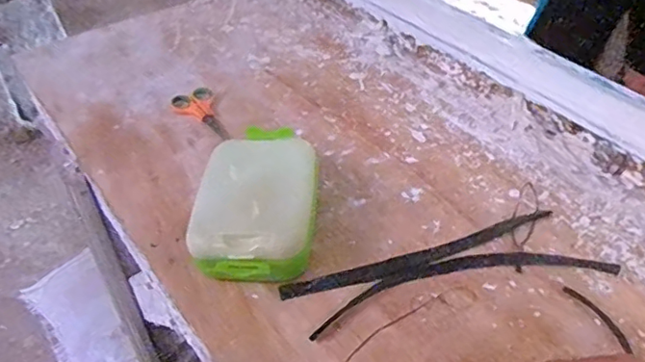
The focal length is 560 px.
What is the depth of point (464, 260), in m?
0.56
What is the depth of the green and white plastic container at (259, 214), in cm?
58.3
